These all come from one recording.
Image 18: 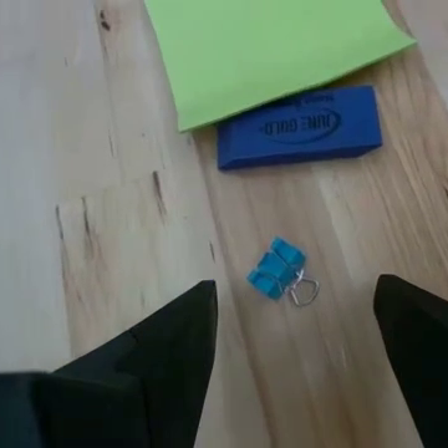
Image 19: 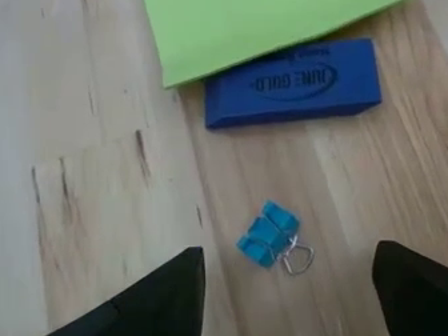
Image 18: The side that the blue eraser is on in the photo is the right.
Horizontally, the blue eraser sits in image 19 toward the right.
